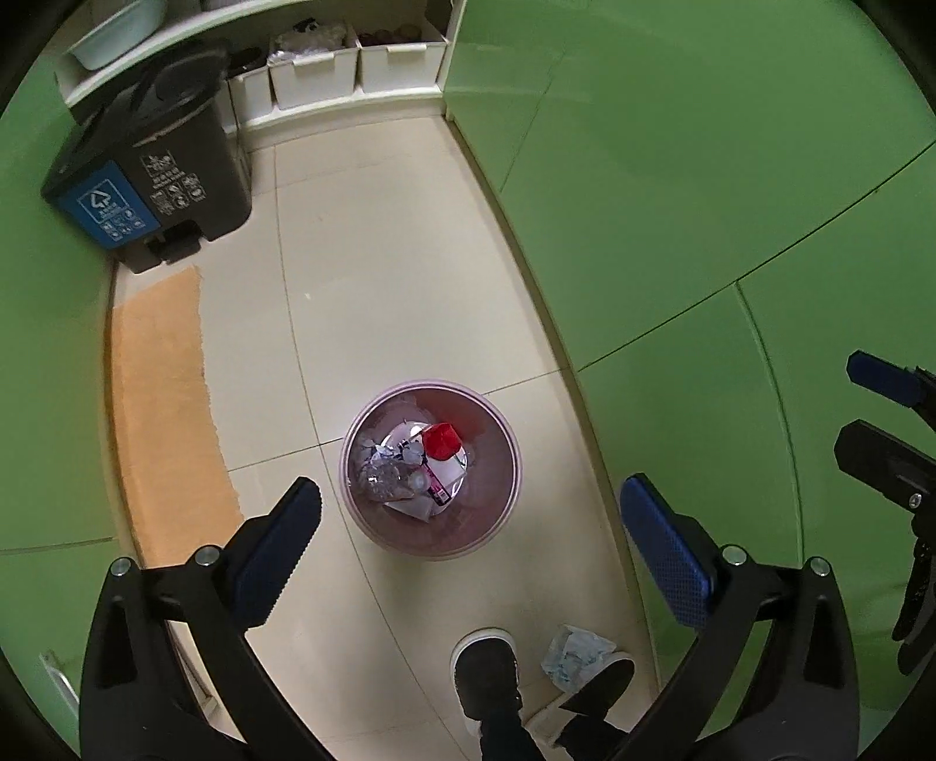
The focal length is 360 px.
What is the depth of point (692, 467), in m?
0.400
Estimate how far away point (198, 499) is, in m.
0.491
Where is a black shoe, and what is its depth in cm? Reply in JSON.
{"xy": [487, 674], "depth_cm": 46.9}
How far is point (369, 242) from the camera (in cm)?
67.4
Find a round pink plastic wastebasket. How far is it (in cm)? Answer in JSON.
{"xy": [363, 516], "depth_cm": 39.4}
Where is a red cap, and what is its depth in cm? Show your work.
Pixel: (443, 441)
Endpoints: (432, 425), (449, 459)
Size in pixels = √((449 − 432)² + (459 − 425)²) = 38 px
Actual size ≈ 6.2 cm
Depth = focal length × actual size ÷ size in pixels = 360 × 6.2 ÷ 38 = 58.7 cm
